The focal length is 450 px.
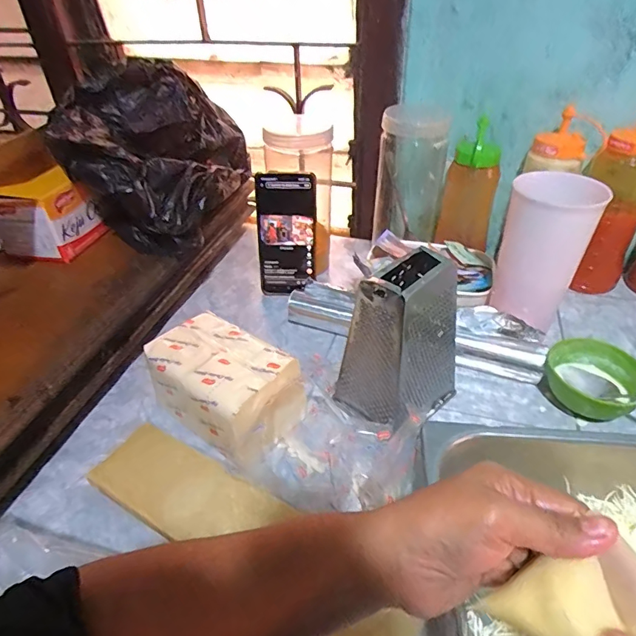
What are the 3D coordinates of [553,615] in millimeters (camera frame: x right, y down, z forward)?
(113, 142, 215)

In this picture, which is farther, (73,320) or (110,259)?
(110,259)

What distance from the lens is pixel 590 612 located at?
0.208 metres

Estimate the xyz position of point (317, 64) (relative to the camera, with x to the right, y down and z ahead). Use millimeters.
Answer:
(0, -392, 694)

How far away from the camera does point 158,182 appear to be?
1.787 ft

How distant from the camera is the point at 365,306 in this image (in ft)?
1.278

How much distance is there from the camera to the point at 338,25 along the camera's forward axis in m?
0.677

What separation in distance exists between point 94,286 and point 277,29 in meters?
0.479

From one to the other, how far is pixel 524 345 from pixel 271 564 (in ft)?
1.207

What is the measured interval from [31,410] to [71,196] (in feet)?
0.934

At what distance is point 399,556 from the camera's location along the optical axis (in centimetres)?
22.9

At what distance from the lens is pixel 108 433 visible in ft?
1.498

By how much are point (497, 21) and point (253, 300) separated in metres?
0.461

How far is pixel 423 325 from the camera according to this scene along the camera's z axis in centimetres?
38.9

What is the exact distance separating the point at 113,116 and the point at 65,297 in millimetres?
268

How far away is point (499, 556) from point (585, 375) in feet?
1.107

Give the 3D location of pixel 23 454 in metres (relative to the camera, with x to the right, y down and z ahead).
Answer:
(-0.259, 0.120, 0.394)

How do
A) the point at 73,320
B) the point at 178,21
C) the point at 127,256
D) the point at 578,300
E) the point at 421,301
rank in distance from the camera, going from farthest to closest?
the point at 178,21, the point at 578,300, the point at 127,256, the point at 73,320, the point at 421,301

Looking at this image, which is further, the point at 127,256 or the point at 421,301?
the point at 127,256

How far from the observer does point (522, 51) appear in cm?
55.0

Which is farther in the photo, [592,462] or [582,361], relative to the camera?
[582,361]

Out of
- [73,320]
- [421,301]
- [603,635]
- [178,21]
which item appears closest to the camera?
[603,635]

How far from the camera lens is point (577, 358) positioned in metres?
0.495
